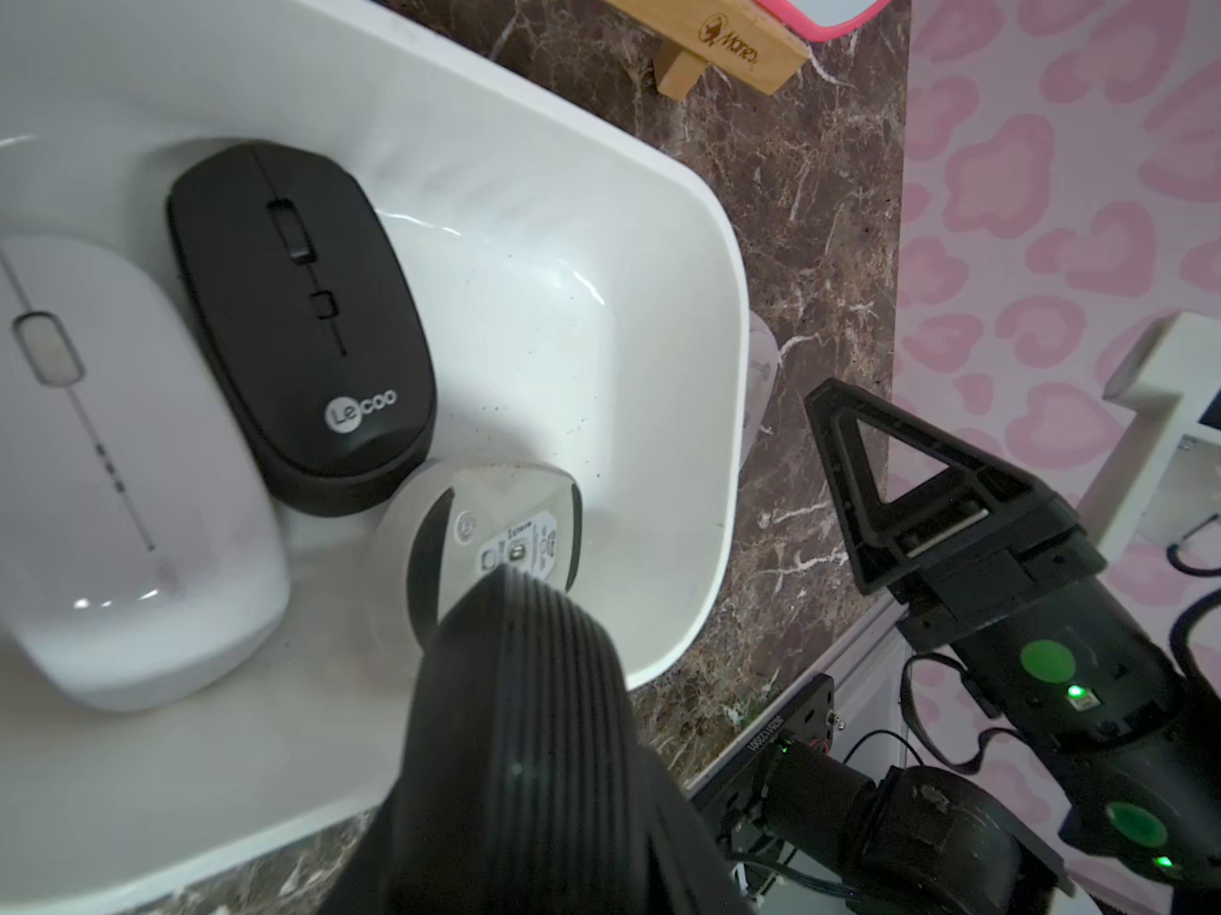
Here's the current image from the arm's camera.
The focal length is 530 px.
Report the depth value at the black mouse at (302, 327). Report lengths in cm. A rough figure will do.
14 centimeters.
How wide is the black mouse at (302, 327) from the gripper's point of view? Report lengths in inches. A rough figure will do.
2 inches.
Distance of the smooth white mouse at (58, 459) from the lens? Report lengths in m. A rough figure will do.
0.11 meters.
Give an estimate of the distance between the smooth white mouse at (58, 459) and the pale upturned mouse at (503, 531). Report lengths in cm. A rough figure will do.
11 centimeters.
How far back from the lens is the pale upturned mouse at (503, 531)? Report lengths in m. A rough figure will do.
0.17 meters.
